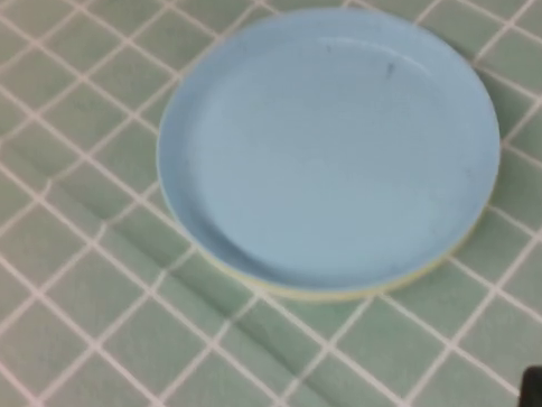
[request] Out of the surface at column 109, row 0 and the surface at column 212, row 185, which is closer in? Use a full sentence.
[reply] Measured from the camera, the closer of the surface at column 109, row 0 and the surface at column 212, row 185 is the surface at column 212, row 185.
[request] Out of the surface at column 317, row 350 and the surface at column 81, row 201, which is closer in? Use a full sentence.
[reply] Measured from the camera, the closer of the surface at column 317, row 350 and the surface at column 81, row 201 is the surface at column 317, row 350.
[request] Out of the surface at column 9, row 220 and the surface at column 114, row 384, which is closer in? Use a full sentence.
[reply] Measured from the camera, the closer of the surface at column 9, row 220 and the surface at column 114, row 384 is the surface at column 114, row 384.
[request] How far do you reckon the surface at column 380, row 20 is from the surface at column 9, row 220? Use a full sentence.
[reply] Between the surface at column 380, row 20 and the surface at column 9, row 220, the distance is 252 millimeters.
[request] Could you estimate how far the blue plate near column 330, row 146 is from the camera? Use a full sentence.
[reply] The blue plate near column 330, row 146 sits 398 millimeters from the camera.
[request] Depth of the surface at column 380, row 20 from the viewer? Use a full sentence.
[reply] The distance from the camera to the surface at column 380, row 20 is 421 millimeters.
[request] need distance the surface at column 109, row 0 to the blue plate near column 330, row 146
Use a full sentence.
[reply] A straight line from the surface at column 109, row 0 to the blue plate near column 330, row 146 would be 200 millimeters long.
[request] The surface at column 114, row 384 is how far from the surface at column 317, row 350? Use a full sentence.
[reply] Measured point to point, the surface at column 317, row 350 and the surface at column 114, row 384 are 105 millimeters apart.
